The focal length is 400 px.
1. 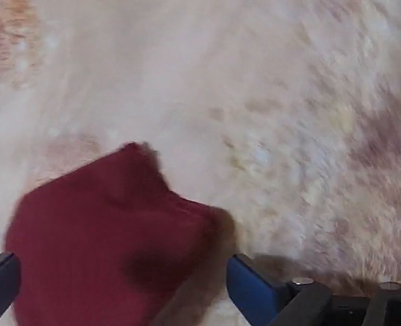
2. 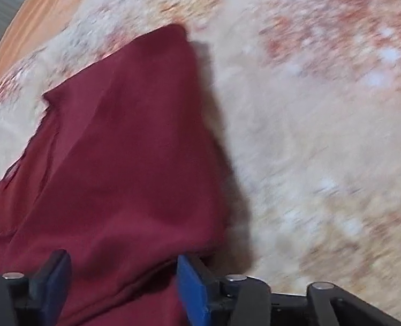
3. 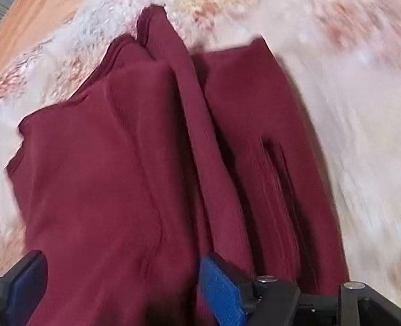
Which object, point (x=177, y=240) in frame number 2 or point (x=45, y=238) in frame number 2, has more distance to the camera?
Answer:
point (x=45, y=238) in frame number 2
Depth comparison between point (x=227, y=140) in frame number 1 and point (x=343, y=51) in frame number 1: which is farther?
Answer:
point (x=227, y=140) in frame number 1
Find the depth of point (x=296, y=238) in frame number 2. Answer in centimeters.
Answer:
18.4
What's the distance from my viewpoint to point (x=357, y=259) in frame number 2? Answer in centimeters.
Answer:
16.0
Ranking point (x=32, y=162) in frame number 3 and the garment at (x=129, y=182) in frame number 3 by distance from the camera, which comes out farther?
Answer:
point (x=32, y=162) in frame number 3
